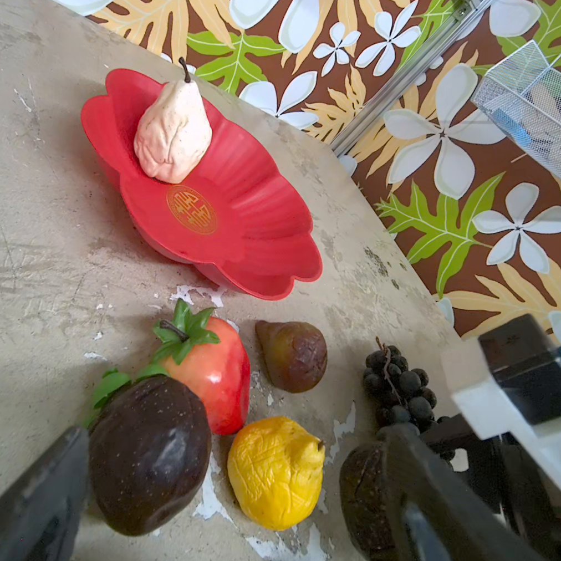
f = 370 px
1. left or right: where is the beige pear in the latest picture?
left
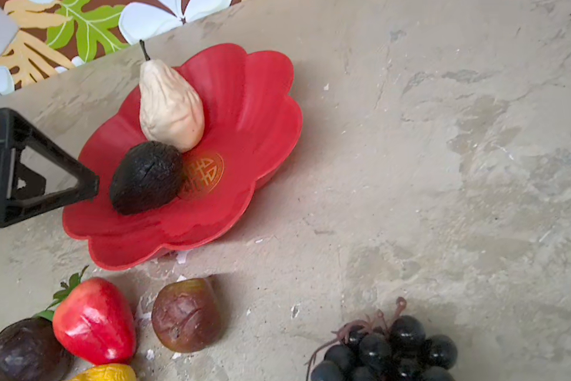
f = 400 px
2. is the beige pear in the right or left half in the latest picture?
left
